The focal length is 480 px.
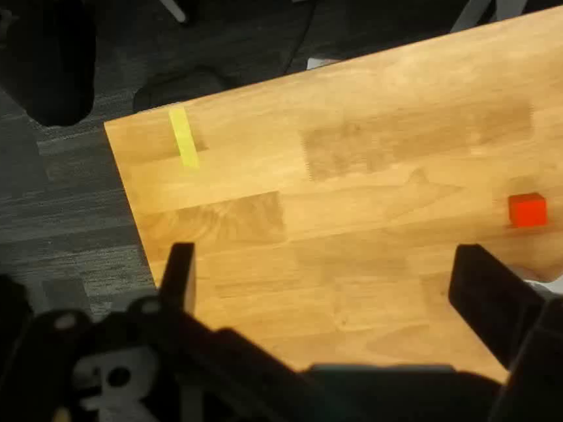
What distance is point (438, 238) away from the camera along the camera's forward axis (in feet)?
2.16

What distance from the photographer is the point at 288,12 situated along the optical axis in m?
1.29

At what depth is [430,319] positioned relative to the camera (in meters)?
0.70

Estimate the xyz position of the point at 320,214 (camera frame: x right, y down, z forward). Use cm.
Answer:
(5.3, 0.5, 67.3)

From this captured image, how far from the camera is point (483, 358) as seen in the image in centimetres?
70.7

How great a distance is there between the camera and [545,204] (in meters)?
0.60

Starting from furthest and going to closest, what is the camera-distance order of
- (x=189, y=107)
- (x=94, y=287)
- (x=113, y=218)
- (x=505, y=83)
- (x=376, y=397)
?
(x=94, y=287)
(x=113, y=218)
(x=189, y=107)
(x=505, y=83)
(x=376, y=397)

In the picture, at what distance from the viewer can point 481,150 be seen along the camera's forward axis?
61.7 centimetres

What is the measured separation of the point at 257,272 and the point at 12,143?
126.1 centimetres

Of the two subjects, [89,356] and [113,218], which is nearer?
[89,356]

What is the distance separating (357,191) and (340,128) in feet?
0.29

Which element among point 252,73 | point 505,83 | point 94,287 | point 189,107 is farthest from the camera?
point 94,287

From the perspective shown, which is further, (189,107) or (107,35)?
(107,35)

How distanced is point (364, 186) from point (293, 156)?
0.10m

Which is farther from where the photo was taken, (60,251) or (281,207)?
(60,251)

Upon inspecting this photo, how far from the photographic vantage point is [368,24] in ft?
4.21

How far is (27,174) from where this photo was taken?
1.58 metres

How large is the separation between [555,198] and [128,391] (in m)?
0.63

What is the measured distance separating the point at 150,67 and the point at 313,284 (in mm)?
969

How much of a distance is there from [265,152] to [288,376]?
0.58m

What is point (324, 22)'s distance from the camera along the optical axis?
1.29 m

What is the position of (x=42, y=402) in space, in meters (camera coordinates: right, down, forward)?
(-0.042, 0.034, 0.081)

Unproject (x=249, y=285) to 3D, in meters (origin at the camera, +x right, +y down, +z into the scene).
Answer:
(-0.049, 0.113, 0.725)
